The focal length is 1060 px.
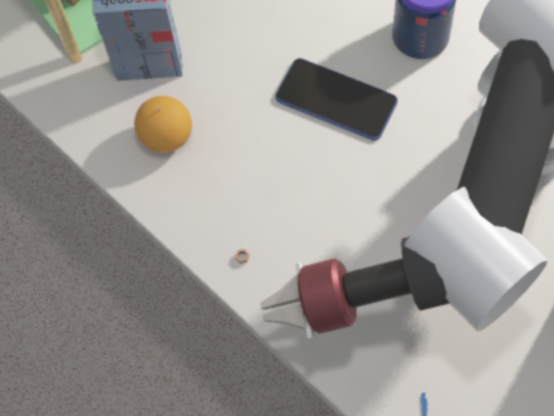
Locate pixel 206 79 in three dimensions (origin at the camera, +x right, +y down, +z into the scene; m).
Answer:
(-0.097, -0.177, 1.478)

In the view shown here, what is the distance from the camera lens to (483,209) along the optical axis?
1.093m

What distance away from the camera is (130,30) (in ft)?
4.518

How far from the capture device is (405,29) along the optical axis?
1424 mm

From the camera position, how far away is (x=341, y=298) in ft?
3.694

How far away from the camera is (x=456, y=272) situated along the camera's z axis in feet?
3.541

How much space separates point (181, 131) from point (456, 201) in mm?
435

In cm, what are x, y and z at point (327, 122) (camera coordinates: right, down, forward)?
(6.9, -11.6, 143.9)

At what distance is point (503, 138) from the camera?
110.7 centimetres

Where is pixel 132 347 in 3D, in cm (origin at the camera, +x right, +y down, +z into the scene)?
(-27.0, 26.2, 199.7)

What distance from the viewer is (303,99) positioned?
144.8 cm

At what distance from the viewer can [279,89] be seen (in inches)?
57.34

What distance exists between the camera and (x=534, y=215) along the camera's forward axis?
1368mm
